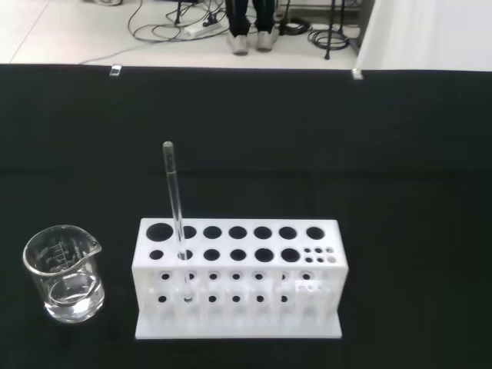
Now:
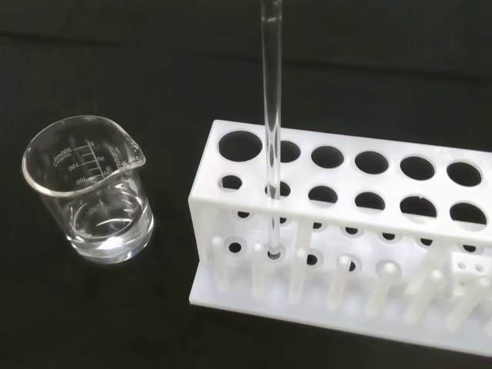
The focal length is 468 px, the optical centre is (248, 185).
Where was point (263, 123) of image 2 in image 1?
[172, 217]
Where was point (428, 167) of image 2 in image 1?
[268, 232]
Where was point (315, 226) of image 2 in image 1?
[212, 277]
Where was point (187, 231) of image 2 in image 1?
[128, 293]
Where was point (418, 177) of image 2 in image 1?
[263, 237]
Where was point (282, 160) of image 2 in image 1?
[186, 237]
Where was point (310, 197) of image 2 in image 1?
[204, 256]
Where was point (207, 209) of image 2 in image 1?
[143, 273]
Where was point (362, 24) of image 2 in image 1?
[232, 142]
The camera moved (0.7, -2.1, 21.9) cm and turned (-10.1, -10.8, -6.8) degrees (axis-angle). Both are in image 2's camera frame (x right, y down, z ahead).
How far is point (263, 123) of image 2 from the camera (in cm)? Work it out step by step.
Match in image 1: (172, 217)
Lens distortion: small
Corrected for the turn = (172, 217) rotated by (10.1, 10.8, 6.8) degrees = (262, 130)
Disparity in y = 130 − 123 = 7 px, too small to triangulate
Depth by eye ≈ 45.2 cm
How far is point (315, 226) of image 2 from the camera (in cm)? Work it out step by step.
Match in image 1: (212, 277)
Lens distortion: small
Corrected for the turn = (212, 277) rotated by (10.1, 10.8, 6.8) degrees = (295, 194)
Disparity in y = 194 − 226 = -32 px
Pixels from centre = 194 − 185 = 9 px
Depth = (focal length × move down − pixels from centre × move ahead) / disparity = (468 × (-2.1) − 9 × 21.9) / (-32) = (-982.8 − 197.1) / (-32) = -1179.9 / (-32) = 36.9 cm
